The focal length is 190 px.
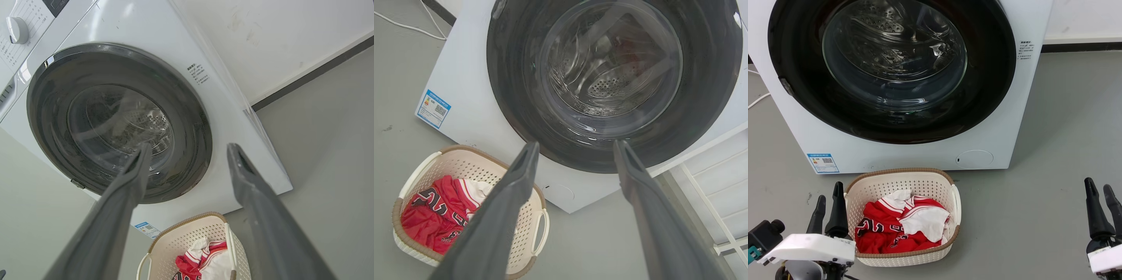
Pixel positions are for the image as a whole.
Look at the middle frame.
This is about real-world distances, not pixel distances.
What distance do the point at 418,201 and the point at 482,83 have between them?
307 millimetres

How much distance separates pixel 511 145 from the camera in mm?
576

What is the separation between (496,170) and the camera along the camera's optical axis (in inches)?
21.26

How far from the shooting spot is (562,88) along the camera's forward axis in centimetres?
47.4

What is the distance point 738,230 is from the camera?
146.3 cm

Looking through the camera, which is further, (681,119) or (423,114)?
(423,114)

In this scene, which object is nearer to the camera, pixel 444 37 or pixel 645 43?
pixel 645 43

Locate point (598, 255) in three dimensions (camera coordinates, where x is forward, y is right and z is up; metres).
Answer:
(0.764, 0.151, -0.464)

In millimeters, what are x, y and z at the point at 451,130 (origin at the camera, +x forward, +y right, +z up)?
(587, -317, 27)

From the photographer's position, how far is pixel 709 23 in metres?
0.279

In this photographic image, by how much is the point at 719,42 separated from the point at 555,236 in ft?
2.325

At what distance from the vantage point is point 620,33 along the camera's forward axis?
376 mm

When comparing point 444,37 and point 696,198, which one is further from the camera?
point 696,198

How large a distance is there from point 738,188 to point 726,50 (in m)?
1.819

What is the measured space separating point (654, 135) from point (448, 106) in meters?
0.536

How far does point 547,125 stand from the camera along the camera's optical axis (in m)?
0.476

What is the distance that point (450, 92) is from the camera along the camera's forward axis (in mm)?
506
